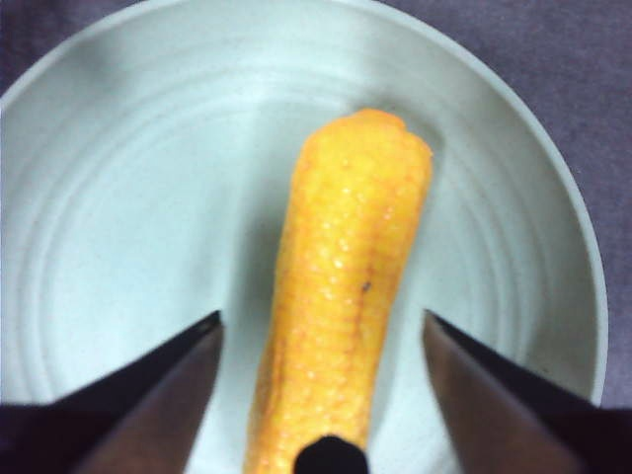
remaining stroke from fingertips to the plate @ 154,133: 1.4 inches
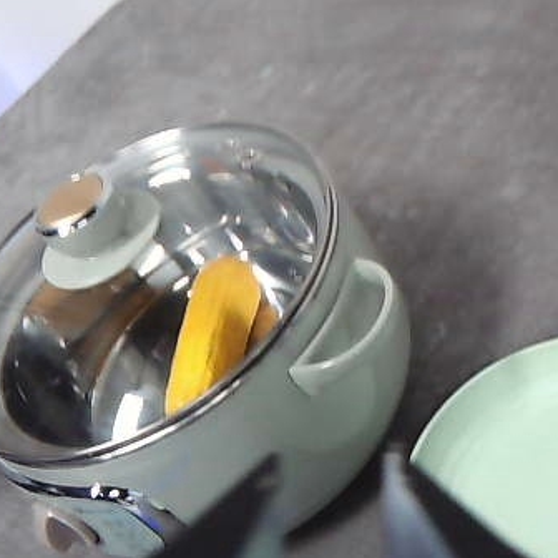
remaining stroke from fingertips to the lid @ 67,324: 13.6 inches
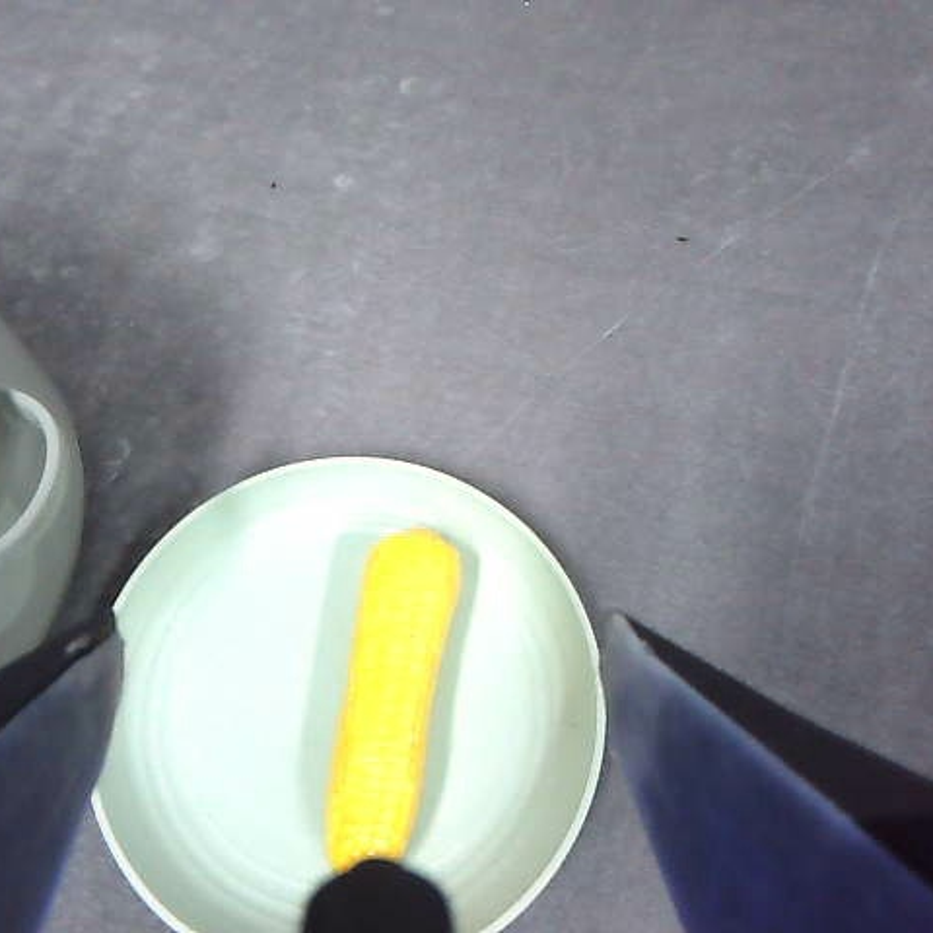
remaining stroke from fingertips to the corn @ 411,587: 7.2 inches
